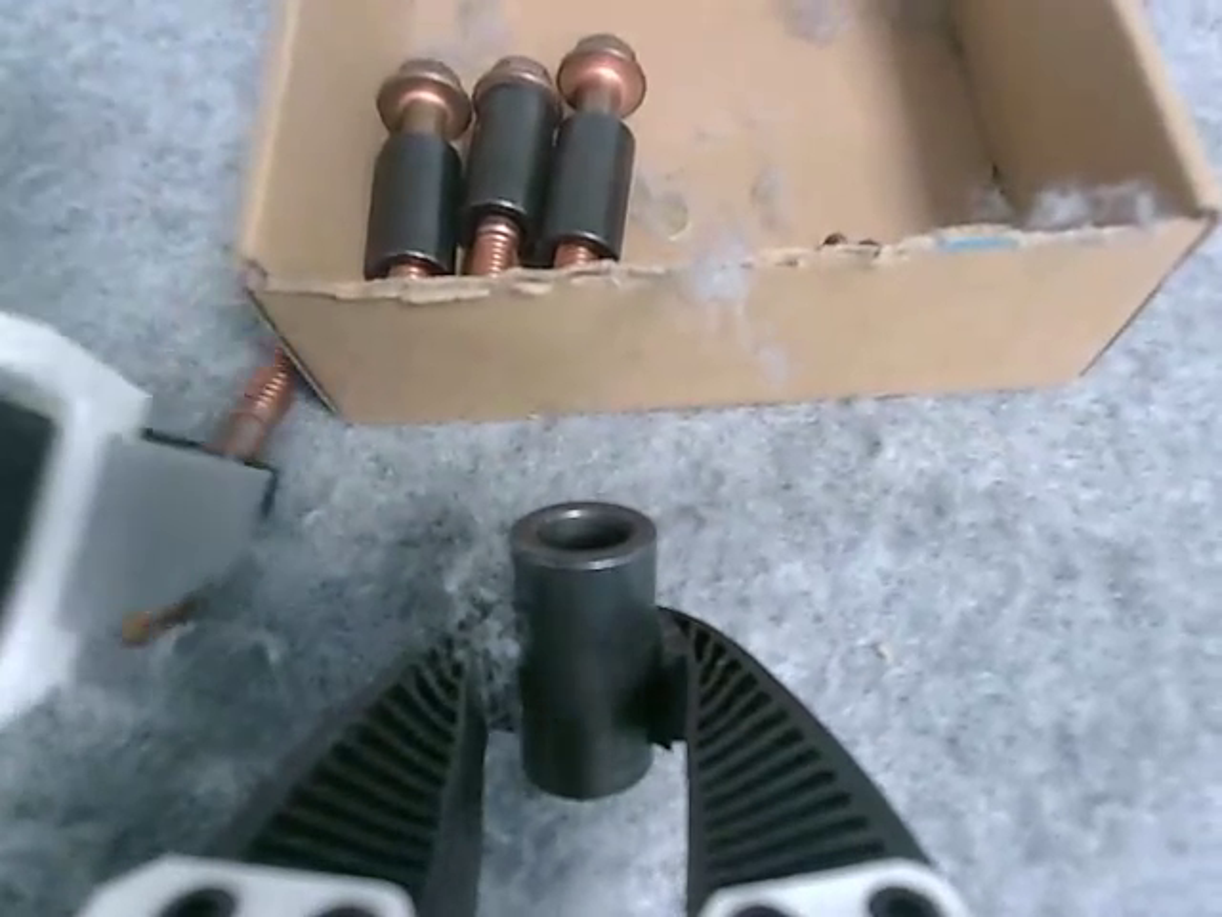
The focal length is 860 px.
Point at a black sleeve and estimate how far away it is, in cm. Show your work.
Pixel: (587, 652)
Endpoints: (573, 501), (608, 795)
Apparent span = sqrt((608 - 573)^2 + (795 - 501)^2) = 296 px
Actual span: about 3.9 cm
Distance = focal length * actual span / apparent span = 860 * 3.9 / 296 = 11.3 cm
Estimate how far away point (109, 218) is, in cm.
21.2
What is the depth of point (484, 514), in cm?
17.1
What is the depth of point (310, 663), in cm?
15.7
